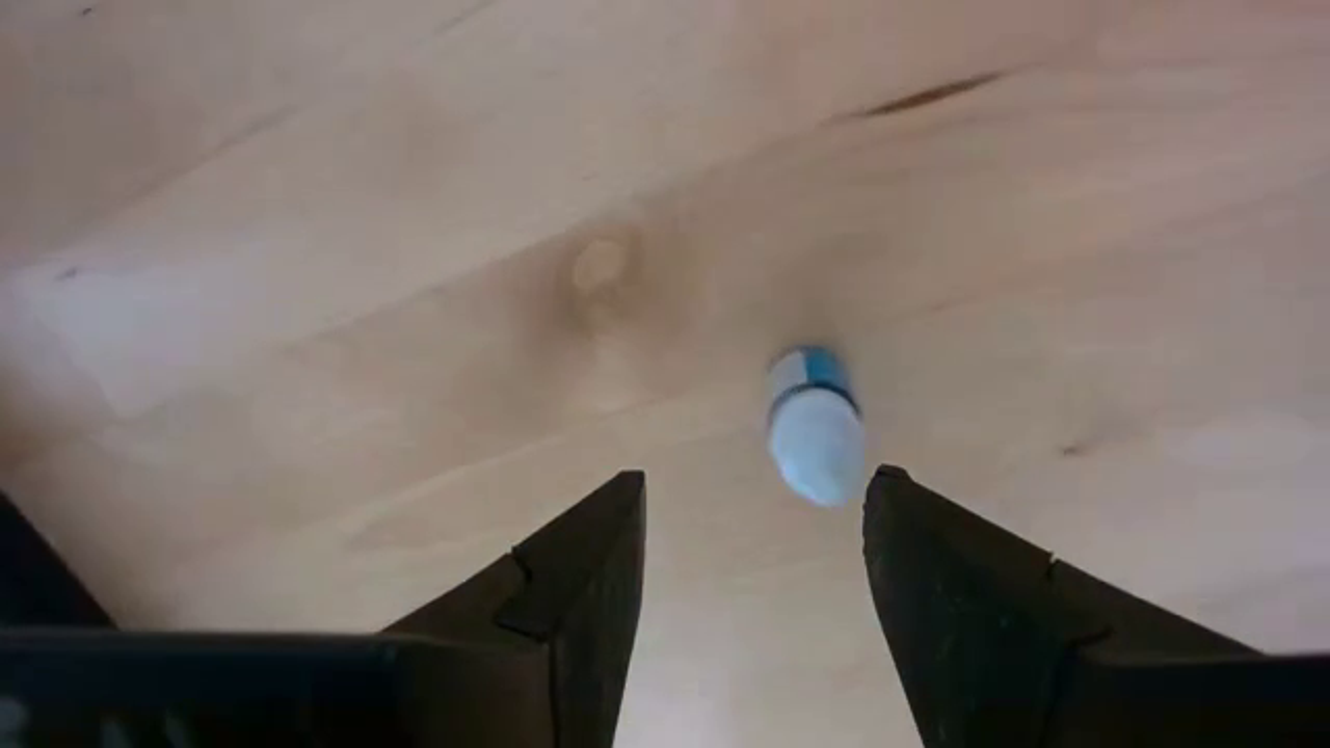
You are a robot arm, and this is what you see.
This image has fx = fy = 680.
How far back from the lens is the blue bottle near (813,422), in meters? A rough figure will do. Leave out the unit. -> 0.13
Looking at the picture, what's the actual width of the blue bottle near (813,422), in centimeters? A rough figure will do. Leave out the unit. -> 2
